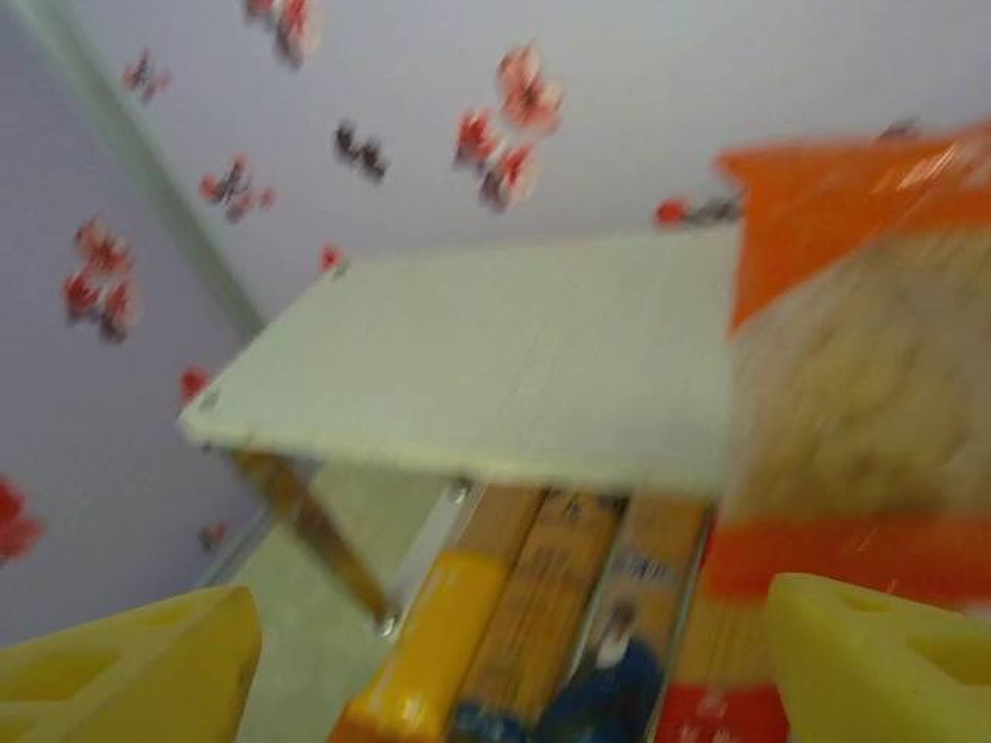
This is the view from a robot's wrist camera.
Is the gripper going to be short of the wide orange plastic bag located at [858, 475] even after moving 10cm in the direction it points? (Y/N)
N
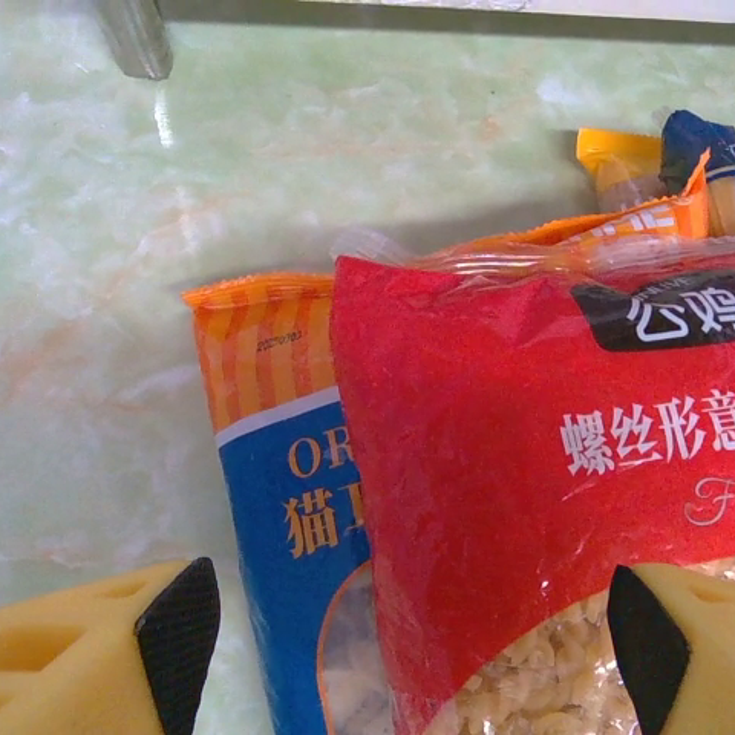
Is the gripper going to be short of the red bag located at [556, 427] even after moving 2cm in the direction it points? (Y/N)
Y
